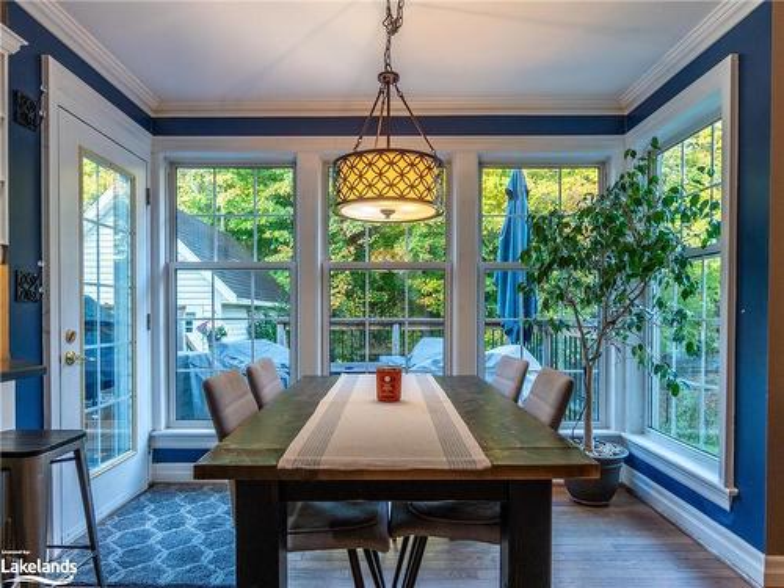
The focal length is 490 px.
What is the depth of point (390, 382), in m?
1.98
